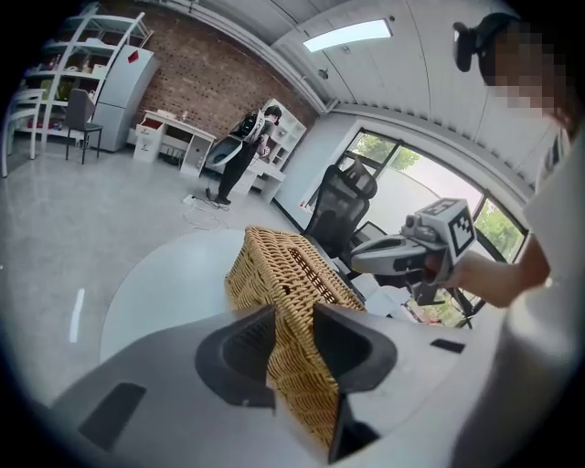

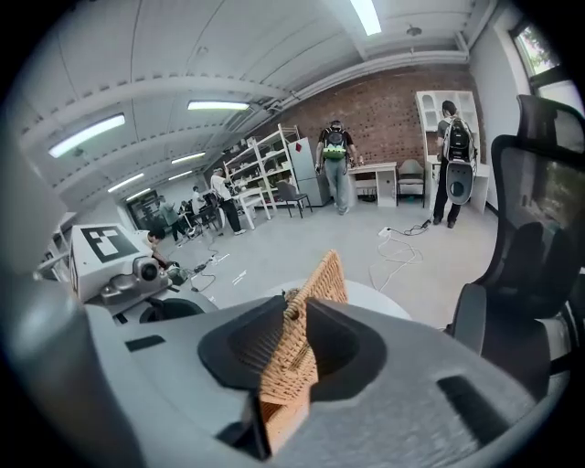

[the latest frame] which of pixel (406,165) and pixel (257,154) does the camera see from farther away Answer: Pixel (257,154)
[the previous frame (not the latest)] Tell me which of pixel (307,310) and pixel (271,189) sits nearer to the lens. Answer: Pixel (307,310)
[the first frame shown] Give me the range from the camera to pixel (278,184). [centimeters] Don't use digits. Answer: Two hundred ninety-eight centimetres
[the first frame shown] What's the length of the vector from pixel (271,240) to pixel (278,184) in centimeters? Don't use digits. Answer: Three hundred five centimetres
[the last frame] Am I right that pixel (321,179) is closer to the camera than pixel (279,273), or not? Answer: No
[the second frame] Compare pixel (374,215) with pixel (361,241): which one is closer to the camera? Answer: Pixel (361,241)
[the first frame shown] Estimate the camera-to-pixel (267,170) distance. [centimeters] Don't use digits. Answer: Two hundred fifty-three centimetres
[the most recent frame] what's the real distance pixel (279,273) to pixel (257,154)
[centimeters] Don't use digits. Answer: Three hundred fifteen centimetres
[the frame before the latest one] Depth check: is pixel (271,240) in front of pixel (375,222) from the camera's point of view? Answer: Yes
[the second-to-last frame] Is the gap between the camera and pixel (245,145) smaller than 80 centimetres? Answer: No
